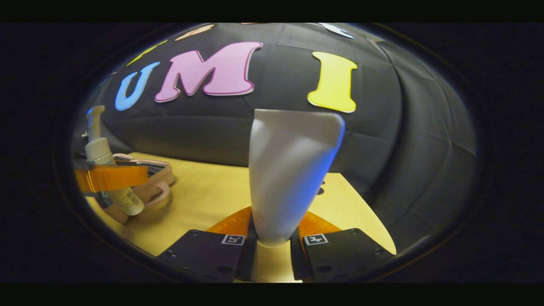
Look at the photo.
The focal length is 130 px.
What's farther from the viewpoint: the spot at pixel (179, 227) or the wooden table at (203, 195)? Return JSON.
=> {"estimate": "wooden table at (203, 195)"}
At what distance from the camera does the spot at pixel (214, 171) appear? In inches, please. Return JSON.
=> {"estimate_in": 15.4}
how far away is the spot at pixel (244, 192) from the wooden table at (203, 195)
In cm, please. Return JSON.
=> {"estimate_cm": 10.5}
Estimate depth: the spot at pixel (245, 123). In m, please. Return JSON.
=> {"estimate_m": 0.378}
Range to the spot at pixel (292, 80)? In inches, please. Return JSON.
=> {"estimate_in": 11.9}
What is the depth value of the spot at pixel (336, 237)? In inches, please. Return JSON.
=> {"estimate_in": 2.5}
